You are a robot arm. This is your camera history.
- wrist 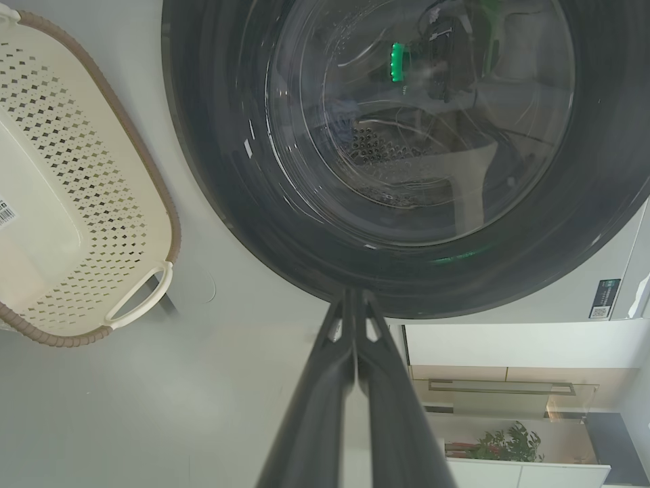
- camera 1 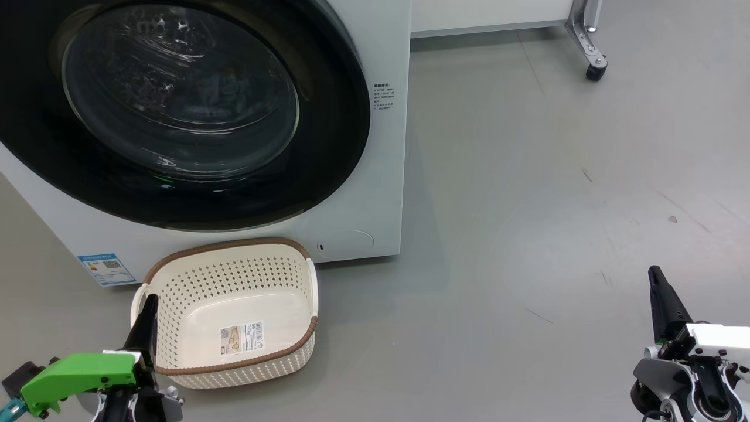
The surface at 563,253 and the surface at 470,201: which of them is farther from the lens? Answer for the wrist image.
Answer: the surface at 470,201
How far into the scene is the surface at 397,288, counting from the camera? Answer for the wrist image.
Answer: around 409 millimeters
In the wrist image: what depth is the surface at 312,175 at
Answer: around 422 millimeters
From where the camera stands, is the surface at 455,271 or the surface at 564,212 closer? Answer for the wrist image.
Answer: the surface at 564,212
